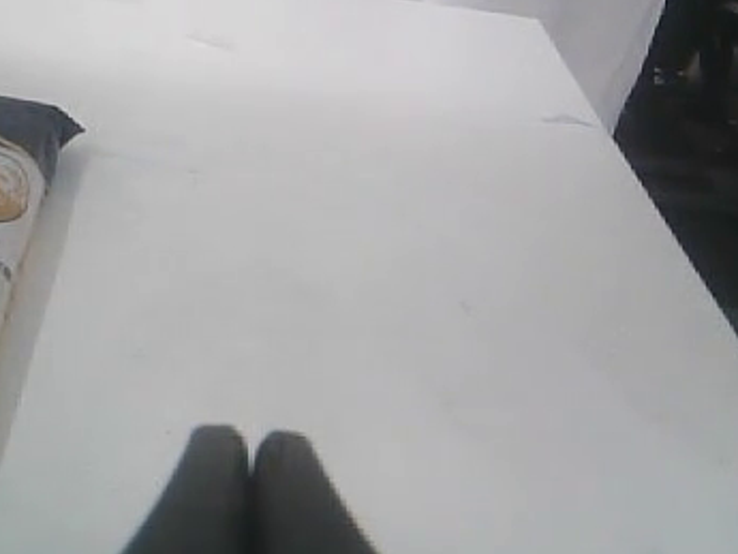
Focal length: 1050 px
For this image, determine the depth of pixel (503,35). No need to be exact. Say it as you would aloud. Seven hundred twenty-two millimetres
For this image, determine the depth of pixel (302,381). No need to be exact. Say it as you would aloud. Three hundred ninety-six millimetres
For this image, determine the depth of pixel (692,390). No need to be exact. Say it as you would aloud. Four hundred forty-five millimetres
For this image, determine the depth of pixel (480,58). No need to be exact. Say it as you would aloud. Six hundred eighty millimetres
